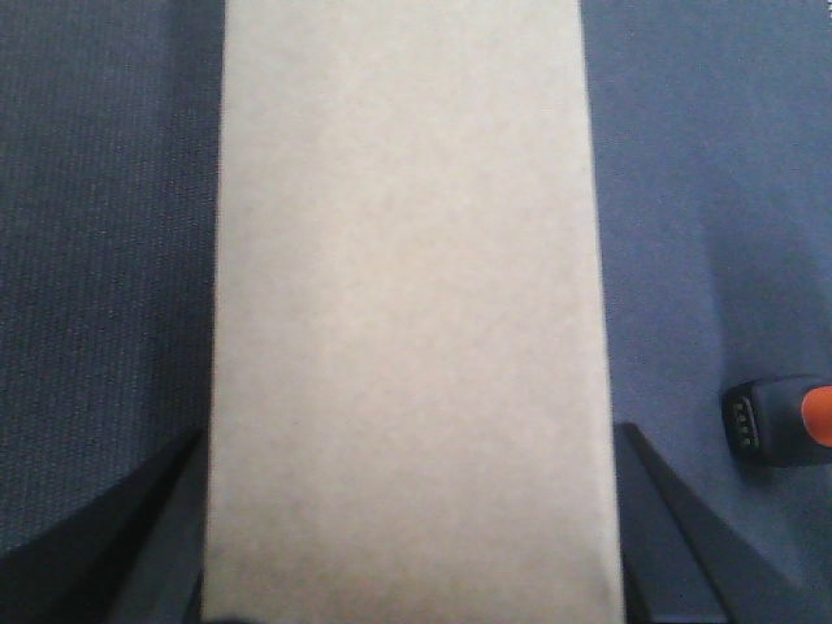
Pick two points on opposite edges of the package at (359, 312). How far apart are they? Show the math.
True size: about 4.9 cm
Opposite edges: (216, 312), (602, 312)
Apparent size = 602 - 216 = 386 px
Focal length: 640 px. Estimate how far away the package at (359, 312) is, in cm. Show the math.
Distance = focal length * true size / apparent size = 640 * 4.9 / 386 = 8.1 cm
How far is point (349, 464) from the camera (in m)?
0.077
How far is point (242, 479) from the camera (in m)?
0.078
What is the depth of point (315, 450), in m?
0.078
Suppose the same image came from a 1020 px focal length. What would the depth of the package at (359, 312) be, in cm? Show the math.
Distance = focal length * true size / apparent size = 1020 * 4.9 / 386 = 12.9 cm
